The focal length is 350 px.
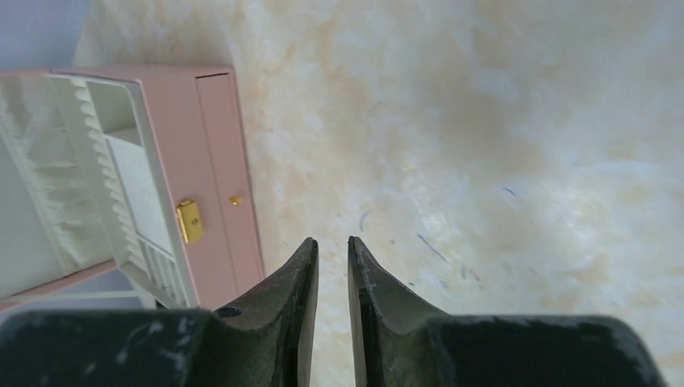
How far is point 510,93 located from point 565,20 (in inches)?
1.42

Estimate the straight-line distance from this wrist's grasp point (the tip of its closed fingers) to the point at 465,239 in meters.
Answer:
0.105

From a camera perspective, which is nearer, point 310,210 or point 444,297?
point 444,297

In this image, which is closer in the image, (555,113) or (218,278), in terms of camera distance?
(555,113)

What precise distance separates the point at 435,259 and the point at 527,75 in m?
0.126

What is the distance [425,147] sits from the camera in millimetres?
210

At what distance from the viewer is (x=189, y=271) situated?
0.300 m

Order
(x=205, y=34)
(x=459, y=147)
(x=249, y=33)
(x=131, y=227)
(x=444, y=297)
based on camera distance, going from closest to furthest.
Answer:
(x=459, y=147) → (x=444, y=297) → (x=249, y=33) → (x=205, y=34) → (x=131, y=227)

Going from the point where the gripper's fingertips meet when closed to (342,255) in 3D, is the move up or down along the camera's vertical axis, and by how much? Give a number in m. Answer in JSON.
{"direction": "down", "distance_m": 0.029}

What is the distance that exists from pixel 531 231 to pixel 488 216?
0.077 feet

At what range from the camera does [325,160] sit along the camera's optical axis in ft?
0.867

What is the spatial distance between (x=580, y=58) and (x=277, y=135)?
208mm

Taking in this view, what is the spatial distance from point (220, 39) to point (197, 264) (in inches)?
7.54

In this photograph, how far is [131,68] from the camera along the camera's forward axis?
299mm

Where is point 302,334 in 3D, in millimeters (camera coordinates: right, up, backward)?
(-9, -31, -77)

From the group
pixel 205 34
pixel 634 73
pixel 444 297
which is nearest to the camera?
pixel 634 73

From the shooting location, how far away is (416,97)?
7.96 inches

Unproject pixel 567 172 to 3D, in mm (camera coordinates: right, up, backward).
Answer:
(110, 12, -169)

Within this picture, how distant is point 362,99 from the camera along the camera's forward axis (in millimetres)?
225

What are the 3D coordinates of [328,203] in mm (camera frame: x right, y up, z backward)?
(-11, -6, -280)

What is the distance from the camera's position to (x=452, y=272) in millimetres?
231

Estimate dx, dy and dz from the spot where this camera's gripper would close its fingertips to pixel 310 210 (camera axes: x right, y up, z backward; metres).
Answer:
(-0.023, 0.008, -0.147)

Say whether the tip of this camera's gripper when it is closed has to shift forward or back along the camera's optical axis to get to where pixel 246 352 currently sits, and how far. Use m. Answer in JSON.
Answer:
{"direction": "back", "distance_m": 0.106}

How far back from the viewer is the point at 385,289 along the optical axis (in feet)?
0.296

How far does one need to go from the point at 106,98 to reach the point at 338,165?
21.6cm

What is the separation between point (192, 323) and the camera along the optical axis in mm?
33

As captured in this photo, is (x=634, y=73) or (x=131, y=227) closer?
(x=634, y=73)
